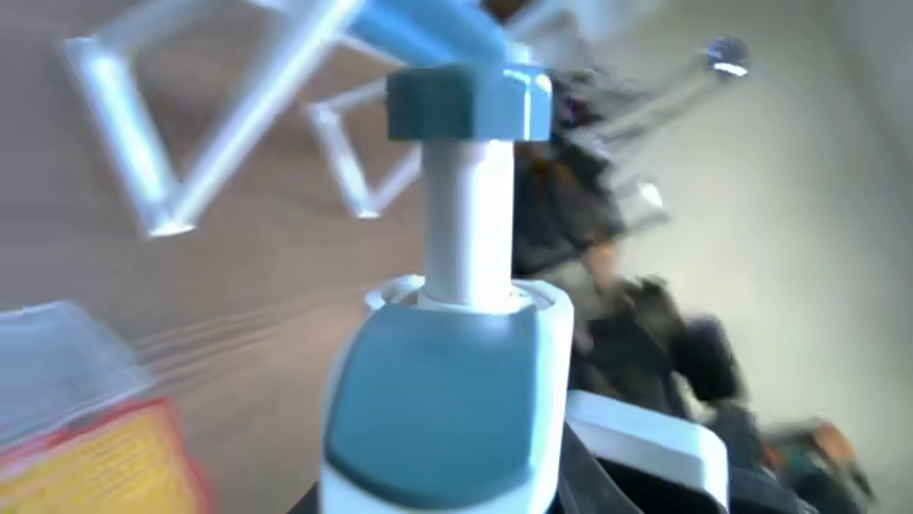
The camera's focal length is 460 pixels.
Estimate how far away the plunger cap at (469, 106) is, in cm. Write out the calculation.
Physical size ≈ 1.0 cm
Edges: (469, 64), (469, 139)
Size in the image = 139 - 64 = 75 px
Distance = focal length · physical size / size in the image = 460 · 1.0 / 75 = 6.1 cm
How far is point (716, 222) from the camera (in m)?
3.657
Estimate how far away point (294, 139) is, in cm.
57.0
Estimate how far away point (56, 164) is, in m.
0.322
